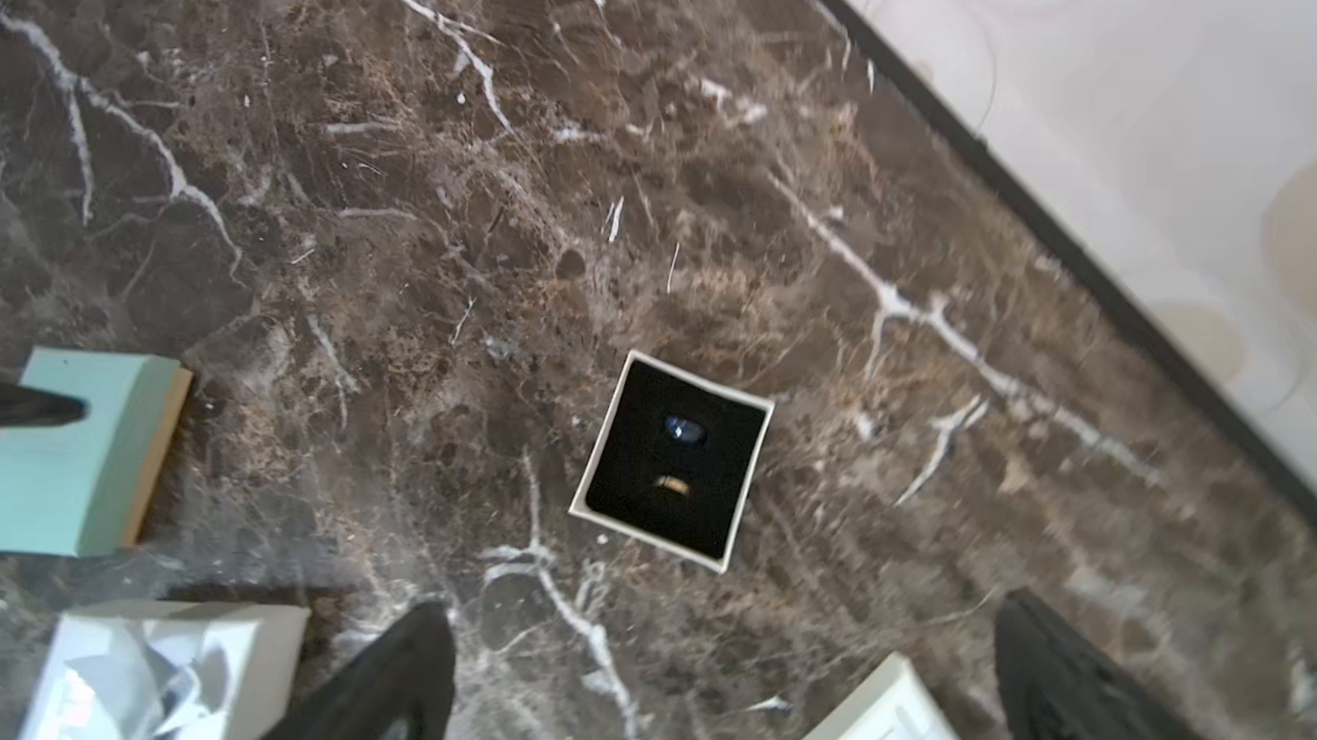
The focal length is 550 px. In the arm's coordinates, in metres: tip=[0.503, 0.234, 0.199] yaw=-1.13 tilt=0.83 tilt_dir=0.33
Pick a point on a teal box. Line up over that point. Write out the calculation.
Teal box: at (77, 466)
Where the gripper would land: (676, 566)
Error right in the picture ~ -0.255 m
Error up in the picture ~ 0.036 m
Picture right, in the arm's axes = (cos(yaw), sin(yaw)) = (cos(-1.13), sin(-1.13)) = (0.427, -0.904)
Picture up, in the arm's axes = (-sin(yaw), cos(yaw)) = (0.904, 0.427)
Move = error right * picture right + error up * picture up = -0.255 * (0.427, -0.904) + 0.036 * (0.904, 0.427) = (-0.076, 0.246) m
Goal = tip + move = (0.503, 0.234) + (-0.076, 0.246) = (0.427, 0.480) m
Distance to move = sqrt((-0.076)**2 + 0.246**2) = 0.257 m
Lined up already (within 0.02 m)? 0.257 >= 0.02, so no
